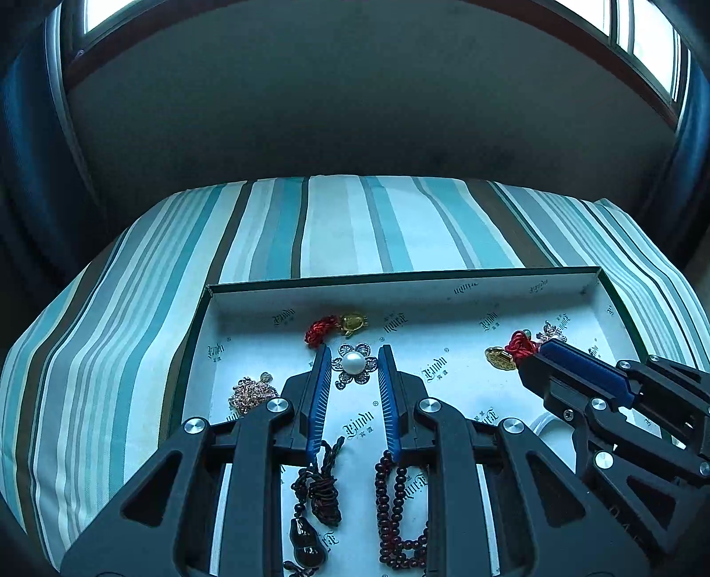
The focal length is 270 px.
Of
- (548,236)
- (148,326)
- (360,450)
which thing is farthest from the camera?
(548,236)

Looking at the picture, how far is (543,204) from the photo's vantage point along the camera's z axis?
336 mm

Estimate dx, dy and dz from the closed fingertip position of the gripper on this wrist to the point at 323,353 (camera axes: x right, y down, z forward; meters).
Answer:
(-0.013, -0.007, -0.020)

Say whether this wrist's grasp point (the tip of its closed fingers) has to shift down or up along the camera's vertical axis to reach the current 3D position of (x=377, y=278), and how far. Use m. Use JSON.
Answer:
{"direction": "up", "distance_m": 0.040}

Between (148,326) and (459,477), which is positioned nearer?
(459,477)

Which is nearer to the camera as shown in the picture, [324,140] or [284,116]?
[284,116]

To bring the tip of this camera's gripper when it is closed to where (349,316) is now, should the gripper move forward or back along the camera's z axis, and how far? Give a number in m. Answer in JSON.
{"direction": "forward", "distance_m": 0.051}

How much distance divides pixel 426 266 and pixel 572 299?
14.5 centimetres

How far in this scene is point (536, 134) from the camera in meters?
0.493

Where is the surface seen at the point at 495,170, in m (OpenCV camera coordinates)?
(0.357, -0.297, 0.583)

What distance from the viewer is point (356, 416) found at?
145 millimetres

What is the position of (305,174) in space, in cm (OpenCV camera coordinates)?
(-11.2, -25.6, 57.4)

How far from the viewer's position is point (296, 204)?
30.5cm

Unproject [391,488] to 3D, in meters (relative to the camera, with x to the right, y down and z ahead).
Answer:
(0.019, 0.107, 0.116)

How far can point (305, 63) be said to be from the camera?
38.1 cm

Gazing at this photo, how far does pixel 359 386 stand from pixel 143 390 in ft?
0.525

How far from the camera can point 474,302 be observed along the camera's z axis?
0.617 ft

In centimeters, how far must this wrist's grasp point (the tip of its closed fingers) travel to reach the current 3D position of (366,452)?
5.7

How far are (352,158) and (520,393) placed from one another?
21.77 inches

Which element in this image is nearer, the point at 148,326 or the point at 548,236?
the point at 148,326

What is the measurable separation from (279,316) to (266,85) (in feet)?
1.595

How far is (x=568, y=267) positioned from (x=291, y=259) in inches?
9.47

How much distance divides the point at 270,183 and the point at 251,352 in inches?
10.29

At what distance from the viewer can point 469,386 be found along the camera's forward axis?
154 millimetres

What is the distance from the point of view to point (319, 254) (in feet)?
0.766

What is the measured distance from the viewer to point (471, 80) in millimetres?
411

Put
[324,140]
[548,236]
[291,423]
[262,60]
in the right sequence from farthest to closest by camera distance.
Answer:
[324,140] > [262,60] > [548,236] > [291,423]
